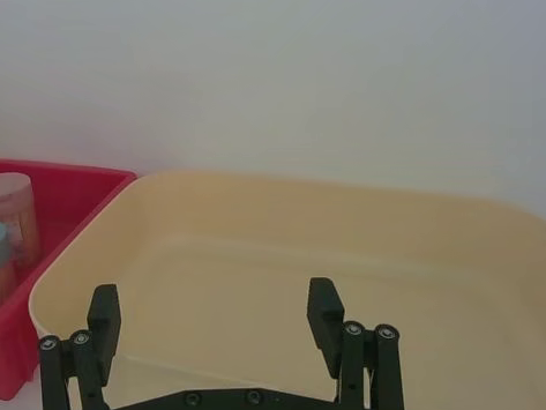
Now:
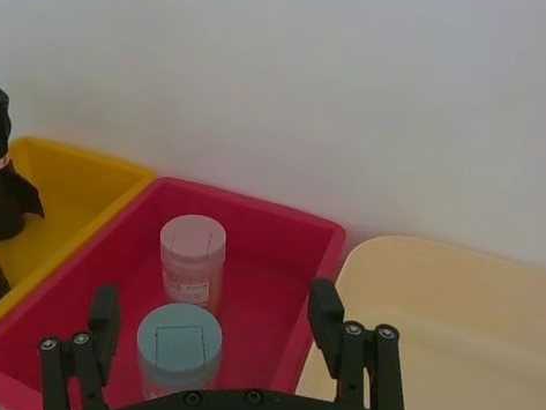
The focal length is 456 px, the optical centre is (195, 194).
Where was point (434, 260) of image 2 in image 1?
[199, 185]
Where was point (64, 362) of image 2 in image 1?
on the gripper
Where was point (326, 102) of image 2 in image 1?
[103, 75]
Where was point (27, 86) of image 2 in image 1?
out of view
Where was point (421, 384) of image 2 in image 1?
[198, 278]
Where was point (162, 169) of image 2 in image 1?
out of view
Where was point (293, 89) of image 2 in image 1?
[78, 68]
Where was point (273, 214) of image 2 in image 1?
[78, 171]
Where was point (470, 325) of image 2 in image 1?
[237, 234]
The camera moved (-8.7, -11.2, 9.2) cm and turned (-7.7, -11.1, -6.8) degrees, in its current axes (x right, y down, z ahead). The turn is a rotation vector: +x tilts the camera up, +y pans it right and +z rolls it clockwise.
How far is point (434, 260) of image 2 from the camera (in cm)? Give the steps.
Match in image 1: (199, 185)
Lens distortion: small
Corrected for the turn = (199, 185) rotated by (7.7, 11.1, 6.8) degrees = (294, 128)
Shift in x = 294 - 434 = -140 px
Pixels from centre = 294 - 195 = 99 px
Depth = (focal length * move right - pixels from centre * move ahead) / shift = (456 * (-8.7) - 99 * 9.2) / (-140) = (-3967.2 - 910.8) / (-140) = -4878 / (-140) = 34.8 cm
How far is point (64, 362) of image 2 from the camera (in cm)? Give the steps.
Match in image 1: it moves with the camera, so can't triangulate
Depth ≈ 14.3 cm
